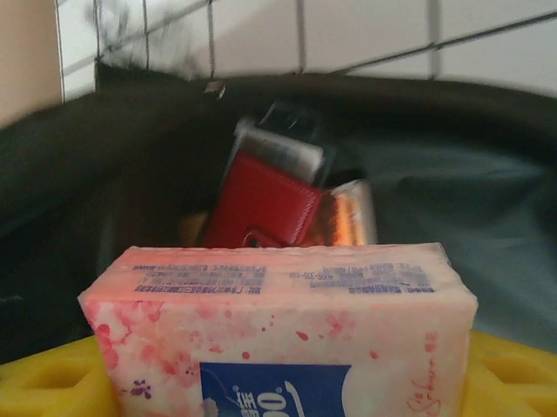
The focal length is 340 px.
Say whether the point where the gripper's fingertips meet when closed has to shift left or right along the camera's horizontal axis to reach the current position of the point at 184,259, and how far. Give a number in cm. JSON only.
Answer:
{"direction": "left", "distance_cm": 2.2}

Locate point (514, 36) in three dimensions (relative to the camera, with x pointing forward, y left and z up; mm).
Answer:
(201, -140, 104)

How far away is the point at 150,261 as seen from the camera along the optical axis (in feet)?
0.235

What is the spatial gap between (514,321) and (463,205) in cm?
7.4

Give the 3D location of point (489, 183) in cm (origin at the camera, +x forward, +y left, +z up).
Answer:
(20.4, -12.7, 1.7)

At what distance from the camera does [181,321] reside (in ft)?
0.201

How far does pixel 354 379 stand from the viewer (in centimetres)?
6.1

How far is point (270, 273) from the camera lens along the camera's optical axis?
0.220ft

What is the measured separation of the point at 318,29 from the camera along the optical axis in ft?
0.889

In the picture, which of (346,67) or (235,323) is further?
(346,67)

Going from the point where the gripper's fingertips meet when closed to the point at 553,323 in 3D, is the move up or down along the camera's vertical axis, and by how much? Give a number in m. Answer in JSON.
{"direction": "down", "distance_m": 0.028}

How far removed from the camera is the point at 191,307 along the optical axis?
0.198ft

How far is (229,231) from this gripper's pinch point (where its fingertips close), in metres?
0.176

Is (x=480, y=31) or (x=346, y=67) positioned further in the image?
(x=346, y=67)

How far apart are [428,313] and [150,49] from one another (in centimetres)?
42.0

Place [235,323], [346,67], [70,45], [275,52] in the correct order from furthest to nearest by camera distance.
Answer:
[70,45] > [275,52] > [346,67] > [235,323]

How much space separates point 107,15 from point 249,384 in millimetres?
505

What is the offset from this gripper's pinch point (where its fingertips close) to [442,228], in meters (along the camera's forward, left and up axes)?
(0.127, -0.103, 0.024)

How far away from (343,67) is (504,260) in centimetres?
17.3

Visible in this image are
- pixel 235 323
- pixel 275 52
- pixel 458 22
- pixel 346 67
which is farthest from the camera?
pixel 275 52

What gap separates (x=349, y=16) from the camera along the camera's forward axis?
0.256 m

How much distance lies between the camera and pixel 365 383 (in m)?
0.061

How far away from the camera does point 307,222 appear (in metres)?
0.228

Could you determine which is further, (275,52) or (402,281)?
(275,52)

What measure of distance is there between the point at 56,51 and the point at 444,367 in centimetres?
63.2

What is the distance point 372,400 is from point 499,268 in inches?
7.21

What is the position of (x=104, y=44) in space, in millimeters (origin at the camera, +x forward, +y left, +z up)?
(435, 222, 214)
